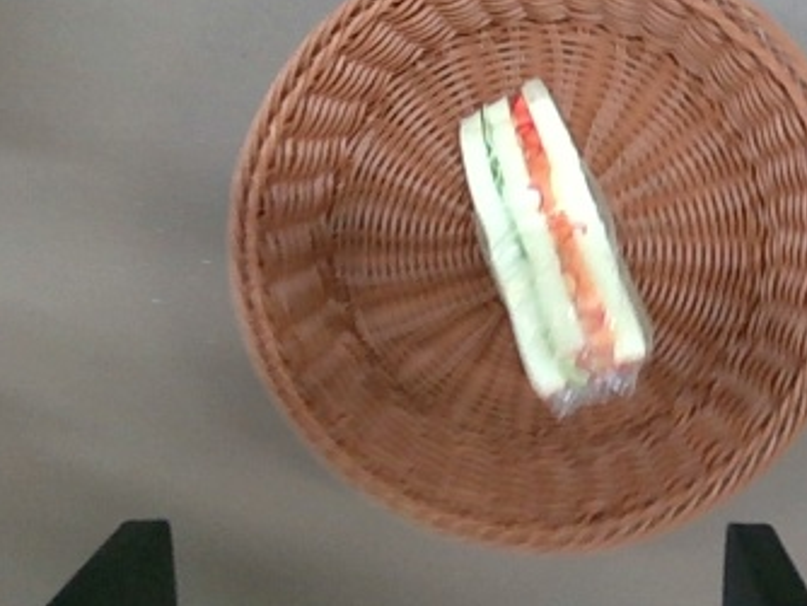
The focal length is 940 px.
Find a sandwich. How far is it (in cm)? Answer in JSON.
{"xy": [554, 249], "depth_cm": 38.9}
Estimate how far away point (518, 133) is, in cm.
42.7
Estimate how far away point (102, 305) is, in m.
0.502
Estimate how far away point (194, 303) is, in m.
0.500
